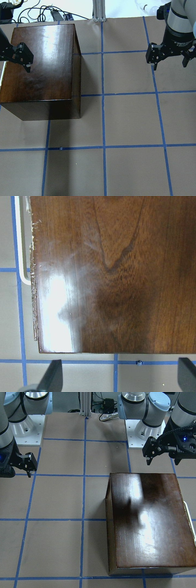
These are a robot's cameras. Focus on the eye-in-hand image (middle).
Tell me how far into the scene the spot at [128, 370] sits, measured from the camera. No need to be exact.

494 mm

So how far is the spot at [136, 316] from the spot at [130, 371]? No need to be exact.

298 mm

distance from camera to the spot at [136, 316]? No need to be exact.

254 mm

